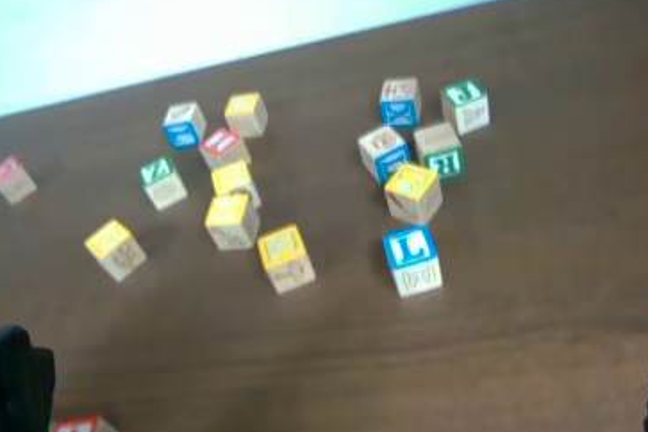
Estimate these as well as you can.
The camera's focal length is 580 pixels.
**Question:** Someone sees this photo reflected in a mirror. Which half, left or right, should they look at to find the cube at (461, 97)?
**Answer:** left

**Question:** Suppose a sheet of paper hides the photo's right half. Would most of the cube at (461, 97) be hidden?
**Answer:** yes

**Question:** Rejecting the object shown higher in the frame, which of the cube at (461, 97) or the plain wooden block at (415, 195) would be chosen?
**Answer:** the plain wooden block

